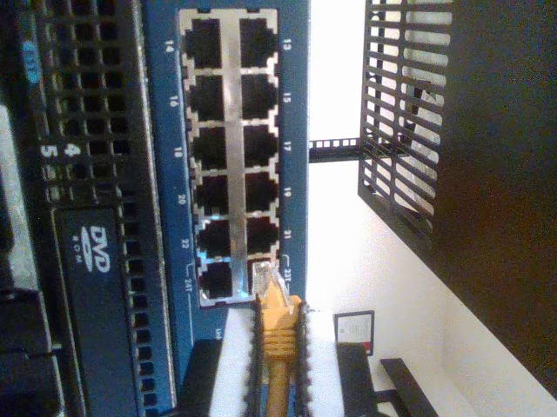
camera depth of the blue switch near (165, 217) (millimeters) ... 153
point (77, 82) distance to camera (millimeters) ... 127
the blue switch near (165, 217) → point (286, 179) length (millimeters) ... 37
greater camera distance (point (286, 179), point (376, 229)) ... point (376, 229)
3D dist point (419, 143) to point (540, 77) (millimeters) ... 155
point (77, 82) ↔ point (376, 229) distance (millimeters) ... 2840
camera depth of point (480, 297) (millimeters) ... 358
